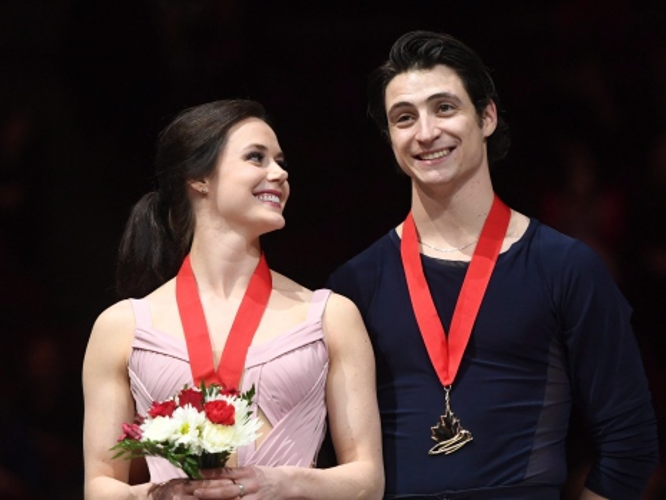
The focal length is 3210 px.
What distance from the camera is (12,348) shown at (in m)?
15.6

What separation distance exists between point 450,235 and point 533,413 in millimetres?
652

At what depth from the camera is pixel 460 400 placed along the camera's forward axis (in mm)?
8866

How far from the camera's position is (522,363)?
351 inches

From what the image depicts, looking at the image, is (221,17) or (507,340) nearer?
(507,340)

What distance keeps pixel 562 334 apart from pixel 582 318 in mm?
122

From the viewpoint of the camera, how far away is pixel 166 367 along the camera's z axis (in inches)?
332

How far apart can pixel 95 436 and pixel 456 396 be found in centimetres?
106

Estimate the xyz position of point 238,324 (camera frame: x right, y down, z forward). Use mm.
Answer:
(-251, 198, 8540)

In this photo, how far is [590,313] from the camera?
8880 millimetres

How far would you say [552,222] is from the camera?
1482cm

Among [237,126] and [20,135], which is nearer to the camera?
[237,126]

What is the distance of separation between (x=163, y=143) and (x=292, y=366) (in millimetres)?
968

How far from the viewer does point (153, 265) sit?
920cm

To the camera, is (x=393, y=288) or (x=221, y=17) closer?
(x=393, y=288)

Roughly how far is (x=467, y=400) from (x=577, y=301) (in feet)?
1.35

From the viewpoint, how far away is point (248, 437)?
7.74 metres

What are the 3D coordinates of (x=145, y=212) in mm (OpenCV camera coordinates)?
(-540, -107, 9252)

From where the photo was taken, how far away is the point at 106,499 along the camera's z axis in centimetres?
827

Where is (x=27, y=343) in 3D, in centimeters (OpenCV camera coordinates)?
(-148, 45, 1558)

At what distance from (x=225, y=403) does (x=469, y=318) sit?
1348mm
